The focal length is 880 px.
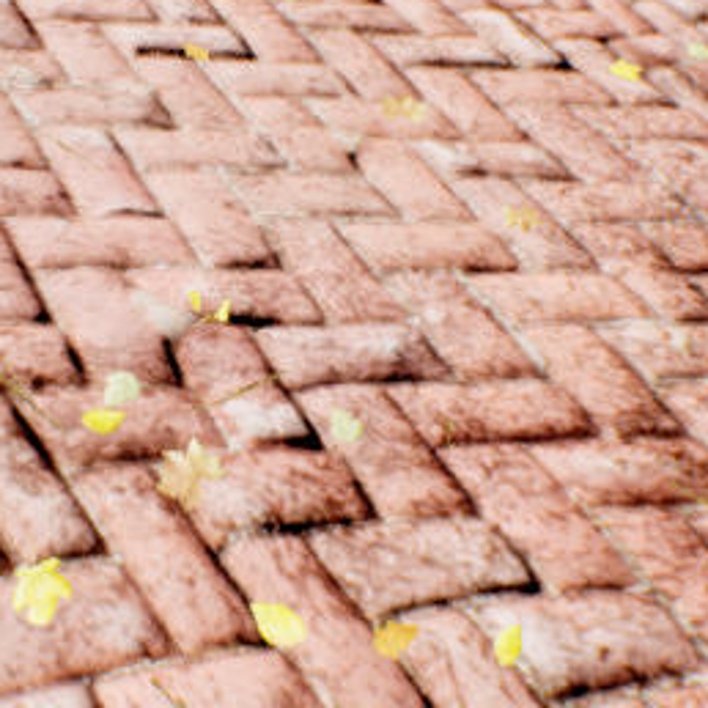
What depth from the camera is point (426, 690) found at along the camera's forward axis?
1.67m

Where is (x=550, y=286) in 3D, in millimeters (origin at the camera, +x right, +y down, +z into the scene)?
(468, -179, 2309)

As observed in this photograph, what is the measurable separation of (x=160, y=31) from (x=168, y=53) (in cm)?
11

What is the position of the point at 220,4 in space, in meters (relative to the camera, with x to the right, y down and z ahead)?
(-0.42, -1.11, 2.65)

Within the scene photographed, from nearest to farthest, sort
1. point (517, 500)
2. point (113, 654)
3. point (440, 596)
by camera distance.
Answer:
point (113, 654)
point (440, 596)
point (517, 500)

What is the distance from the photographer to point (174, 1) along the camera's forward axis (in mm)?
2604

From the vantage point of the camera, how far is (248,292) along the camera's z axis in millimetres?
2048

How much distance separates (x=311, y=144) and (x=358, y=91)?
0.29 m

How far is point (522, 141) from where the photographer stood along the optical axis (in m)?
2.61

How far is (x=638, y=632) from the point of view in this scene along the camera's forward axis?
6.08 feet

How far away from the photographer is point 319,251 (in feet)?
7.14

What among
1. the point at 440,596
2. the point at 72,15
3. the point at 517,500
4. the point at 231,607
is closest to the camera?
the point at 231,607

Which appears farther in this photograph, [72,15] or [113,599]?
[72,15]

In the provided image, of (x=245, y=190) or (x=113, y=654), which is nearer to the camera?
(x=113, y=654)

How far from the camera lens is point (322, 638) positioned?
1662mm

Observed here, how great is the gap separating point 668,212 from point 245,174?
46.3 inches

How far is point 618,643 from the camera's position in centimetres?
183

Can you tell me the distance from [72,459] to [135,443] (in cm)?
13

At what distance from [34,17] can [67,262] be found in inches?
37.3

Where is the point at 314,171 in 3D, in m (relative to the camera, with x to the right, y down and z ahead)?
(-0.11, -0.49, 2.33)

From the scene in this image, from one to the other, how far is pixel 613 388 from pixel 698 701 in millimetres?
655

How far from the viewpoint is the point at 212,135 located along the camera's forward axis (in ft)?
7.58

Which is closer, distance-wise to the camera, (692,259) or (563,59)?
(692,259)
